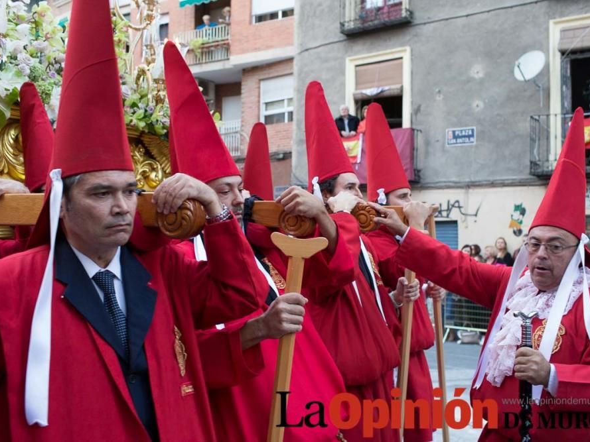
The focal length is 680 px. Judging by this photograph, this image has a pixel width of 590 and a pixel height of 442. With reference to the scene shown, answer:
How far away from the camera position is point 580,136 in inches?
137

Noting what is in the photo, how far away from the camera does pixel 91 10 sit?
6.72 ft

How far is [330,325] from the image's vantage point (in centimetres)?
345

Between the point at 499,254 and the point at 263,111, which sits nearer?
the point at 499,254

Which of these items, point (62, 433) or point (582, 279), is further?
point (582, 279)

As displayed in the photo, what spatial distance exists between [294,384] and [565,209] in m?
1.59

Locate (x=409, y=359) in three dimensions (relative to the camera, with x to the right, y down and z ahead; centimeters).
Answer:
(77, 94, 456)

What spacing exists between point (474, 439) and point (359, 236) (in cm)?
304

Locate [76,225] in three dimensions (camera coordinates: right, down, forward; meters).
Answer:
(-0.68, 0.01, 2.10)

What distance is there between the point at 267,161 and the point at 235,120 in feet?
57.5

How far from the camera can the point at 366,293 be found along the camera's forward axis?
368 centimetres

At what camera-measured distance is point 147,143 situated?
14.1ft

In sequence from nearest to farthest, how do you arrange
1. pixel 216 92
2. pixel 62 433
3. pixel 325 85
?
1. pixel 62 433
2. pixel 325 85
3. pixel 216 92

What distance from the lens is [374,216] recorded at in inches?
132

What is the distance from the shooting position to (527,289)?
134 inches

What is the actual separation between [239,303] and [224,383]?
339 millimetres

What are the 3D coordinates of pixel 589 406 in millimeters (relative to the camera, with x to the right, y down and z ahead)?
(1239, 783, 2844)

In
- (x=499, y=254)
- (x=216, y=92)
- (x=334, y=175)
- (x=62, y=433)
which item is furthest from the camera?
(x=216, y=92)

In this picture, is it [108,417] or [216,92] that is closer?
[108,417]

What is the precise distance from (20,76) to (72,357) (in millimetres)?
2114

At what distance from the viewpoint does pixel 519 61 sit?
1457 cm

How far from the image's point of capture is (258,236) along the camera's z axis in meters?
3.23

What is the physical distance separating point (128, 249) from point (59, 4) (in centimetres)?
463
